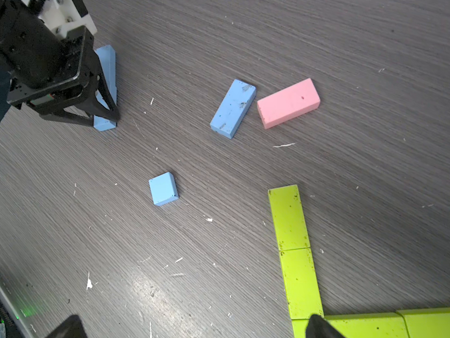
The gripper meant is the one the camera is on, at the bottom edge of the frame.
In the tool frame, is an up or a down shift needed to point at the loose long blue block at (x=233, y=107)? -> up
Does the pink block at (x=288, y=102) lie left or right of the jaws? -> right
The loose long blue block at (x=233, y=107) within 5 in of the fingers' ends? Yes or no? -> no
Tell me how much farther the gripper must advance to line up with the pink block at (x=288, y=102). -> 8.0 in
